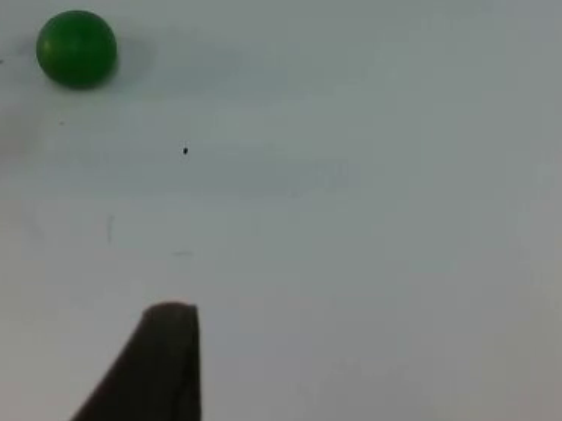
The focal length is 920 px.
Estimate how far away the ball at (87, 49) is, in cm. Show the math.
Actual span ≈ 4.3 cm
Opposite edges: (37, 49), (117, 49)
Apparent span = 117 − 37 = 80 px
Depth = focal length × actual span / apparent span = 920 × 4.3 / 80 = 49.5 cm
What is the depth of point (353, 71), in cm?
52.3
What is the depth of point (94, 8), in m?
0.57
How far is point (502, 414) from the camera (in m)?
0.39
